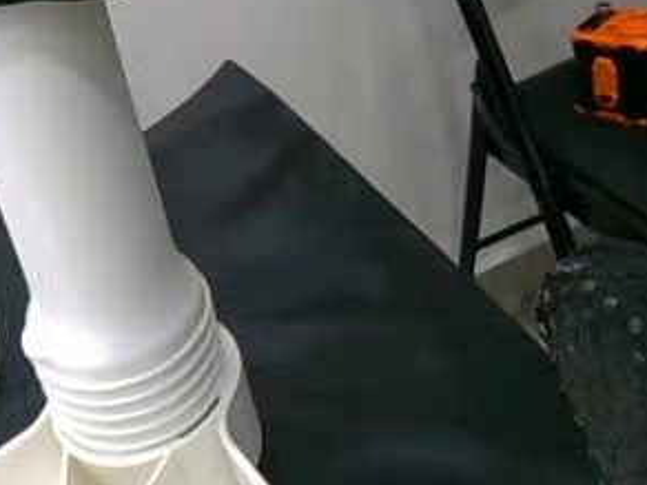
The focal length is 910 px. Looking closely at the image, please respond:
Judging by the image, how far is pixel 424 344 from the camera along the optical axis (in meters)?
0.28

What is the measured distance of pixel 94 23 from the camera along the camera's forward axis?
19.3 centimetres

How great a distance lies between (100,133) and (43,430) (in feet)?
0.33

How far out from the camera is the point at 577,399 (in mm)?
96

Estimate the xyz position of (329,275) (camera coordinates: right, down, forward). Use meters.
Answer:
(0.001, 0.011, 0.313)

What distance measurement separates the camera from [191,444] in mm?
244

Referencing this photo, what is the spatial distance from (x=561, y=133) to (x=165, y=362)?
2.331 feet

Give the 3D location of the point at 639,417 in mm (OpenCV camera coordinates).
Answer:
(28, 15, 83)

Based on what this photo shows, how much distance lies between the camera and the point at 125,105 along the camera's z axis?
21.3 centimetres

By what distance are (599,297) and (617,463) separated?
0.052ft

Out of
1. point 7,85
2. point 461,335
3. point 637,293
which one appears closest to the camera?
point 637,293

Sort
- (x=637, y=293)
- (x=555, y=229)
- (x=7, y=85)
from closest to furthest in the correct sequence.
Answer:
(x=637, y=293)
(x=7, y=85)
(x=555, y=229)

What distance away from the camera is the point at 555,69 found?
949 millimetres

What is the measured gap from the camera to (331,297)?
1.002 feet

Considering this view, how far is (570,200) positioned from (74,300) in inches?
27.81

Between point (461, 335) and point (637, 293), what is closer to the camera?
point (637, 293)

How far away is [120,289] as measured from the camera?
229mm

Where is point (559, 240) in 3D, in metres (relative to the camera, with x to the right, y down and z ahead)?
(0.223, -0.003, 0.890)

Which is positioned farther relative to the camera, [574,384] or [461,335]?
[461,335]

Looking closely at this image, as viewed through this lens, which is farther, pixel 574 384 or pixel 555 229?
pixel 555 229

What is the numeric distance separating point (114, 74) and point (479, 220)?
34.58 inches

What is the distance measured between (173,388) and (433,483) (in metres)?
0.07

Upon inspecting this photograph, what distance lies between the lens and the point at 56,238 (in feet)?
0.71
